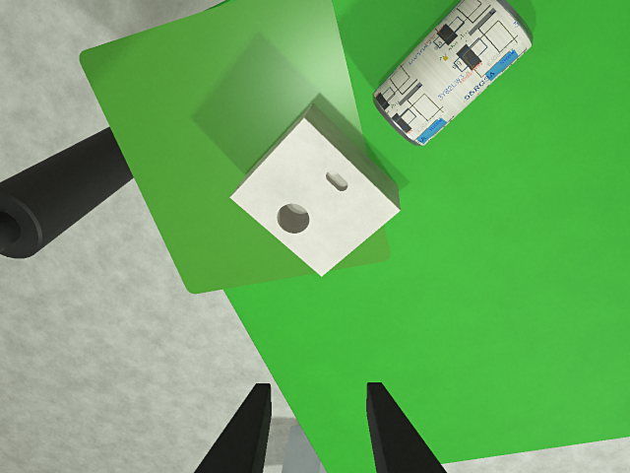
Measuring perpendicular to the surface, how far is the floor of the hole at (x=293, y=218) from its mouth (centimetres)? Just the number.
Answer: 4.6
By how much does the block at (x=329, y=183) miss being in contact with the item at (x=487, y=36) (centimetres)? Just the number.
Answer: 4.7
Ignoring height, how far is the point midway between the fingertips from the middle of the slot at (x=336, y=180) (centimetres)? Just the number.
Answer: 7.2
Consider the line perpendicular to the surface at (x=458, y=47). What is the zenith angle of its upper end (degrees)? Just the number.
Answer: 24
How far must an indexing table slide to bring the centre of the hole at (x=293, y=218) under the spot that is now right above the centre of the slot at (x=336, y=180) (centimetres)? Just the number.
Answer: 5.8
